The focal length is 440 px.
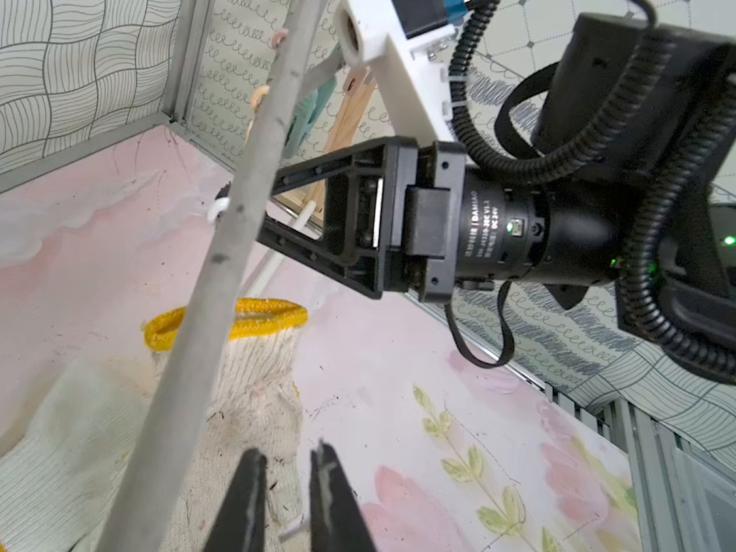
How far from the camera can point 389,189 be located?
0.612 ft

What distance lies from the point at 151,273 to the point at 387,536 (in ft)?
0.997

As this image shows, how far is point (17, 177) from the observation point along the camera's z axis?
0.413 metres

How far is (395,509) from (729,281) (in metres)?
0.291

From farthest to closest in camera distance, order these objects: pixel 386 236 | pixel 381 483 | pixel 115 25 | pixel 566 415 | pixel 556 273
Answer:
pixel 566 415 → pixel 115 25 → pixel 381 483 → pixel 556 273 → pixel 386 236

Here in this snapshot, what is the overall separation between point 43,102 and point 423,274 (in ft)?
1.533

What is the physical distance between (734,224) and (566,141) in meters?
0.083

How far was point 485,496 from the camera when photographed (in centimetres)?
45.6

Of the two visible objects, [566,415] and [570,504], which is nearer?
[570,504]

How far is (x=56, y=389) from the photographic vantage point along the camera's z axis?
283 millimetres

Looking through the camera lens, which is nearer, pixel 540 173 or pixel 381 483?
pixel 540 173

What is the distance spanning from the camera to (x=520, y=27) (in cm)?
46.2

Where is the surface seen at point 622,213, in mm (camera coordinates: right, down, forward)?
(117, -30, 231)

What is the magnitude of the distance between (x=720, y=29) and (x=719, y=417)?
42.6 centimetres

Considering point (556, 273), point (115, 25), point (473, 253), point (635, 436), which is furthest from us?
point (635, 436)

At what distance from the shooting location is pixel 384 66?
21.3 centimetres

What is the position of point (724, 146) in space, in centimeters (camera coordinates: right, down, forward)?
(14.4, -5.2, 20.7)

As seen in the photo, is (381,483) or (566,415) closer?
(381,483)

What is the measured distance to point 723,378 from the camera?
8.40 inches

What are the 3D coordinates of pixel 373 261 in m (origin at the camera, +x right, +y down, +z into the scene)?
(0.001, -0.007, 0.196)

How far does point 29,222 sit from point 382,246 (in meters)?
0.390

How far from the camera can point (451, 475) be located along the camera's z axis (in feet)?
1.480

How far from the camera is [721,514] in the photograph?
60.0cm
